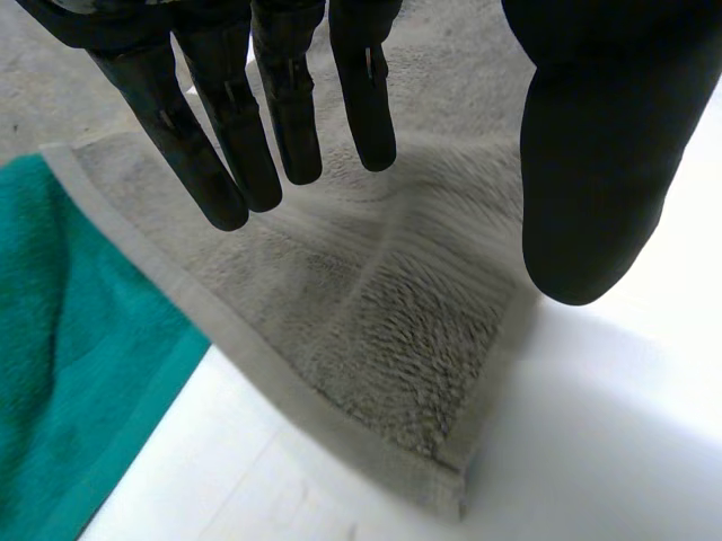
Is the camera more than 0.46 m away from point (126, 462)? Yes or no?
No.
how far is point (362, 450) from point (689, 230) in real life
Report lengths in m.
Roughly 0.168 m.
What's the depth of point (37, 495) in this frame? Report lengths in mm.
Roughly 212 mm.
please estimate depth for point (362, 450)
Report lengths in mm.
Roughly 178 mm.
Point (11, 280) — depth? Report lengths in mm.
Roughly 264 mm.
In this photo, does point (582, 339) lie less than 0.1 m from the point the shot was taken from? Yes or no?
No.
